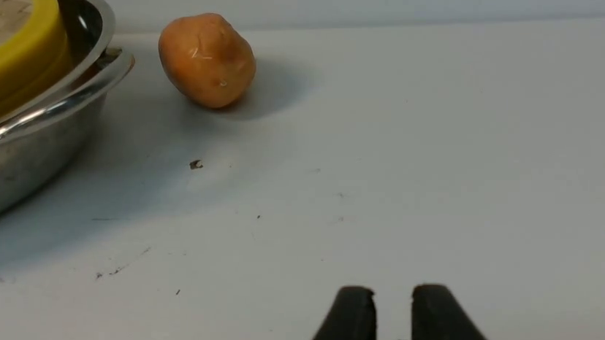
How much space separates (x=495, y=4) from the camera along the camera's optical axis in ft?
1.798

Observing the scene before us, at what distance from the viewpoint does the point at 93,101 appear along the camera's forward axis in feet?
1.248

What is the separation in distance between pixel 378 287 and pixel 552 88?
0.220 metres

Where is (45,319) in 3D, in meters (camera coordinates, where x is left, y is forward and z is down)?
(0.123, 0.338, 0.073)

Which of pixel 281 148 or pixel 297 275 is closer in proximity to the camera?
pixel 297 275

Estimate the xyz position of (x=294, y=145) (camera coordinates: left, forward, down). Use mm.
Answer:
(5, 434, -16)

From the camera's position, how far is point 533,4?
54.2 cm

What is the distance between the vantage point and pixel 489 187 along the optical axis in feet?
1.213

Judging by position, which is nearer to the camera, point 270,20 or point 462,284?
point 462,284

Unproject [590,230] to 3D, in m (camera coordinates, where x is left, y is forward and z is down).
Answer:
(-0.148, 0.330, 0.031)

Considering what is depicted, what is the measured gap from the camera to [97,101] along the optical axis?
42.6 centimetres

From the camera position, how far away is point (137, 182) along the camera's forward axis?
0.424 metres

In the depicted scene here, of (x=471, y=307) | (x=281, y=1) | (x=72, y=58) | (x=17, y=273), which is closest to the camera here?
(x=471, y=307)

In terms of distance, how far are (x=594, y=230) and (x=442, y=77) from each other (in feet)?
0.620

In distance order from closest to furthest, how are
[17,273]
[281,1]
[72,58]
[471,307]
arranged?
[471,307]
[17,273]
[72,58]
[281,1]

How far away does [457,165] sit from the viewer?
1.284 feet

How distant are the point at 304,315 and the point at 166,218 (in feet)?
0.382

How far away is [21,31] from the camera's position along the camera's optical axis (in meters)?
0.397

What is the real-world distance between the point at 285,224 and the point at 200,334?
8.1cm

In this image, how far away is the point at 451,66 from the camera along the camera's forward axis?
49.4 cm

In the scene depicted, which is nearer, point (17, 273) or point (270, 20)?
point (17, 273)

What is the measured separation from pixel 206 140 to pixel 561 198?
0.763 ft

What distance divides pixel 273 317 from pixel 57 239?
146 mm
